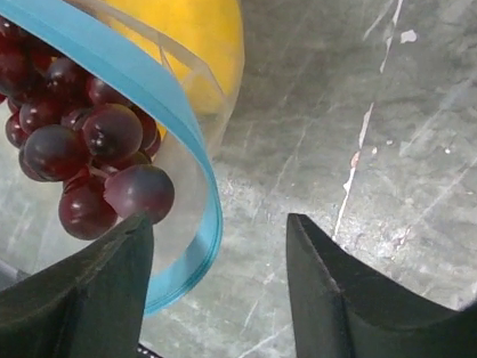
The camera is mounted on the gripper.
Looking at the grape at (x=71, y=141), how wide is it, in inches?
approx. 0.9 in

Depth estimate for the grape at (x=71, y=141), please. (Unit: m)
approx. 0.173 m

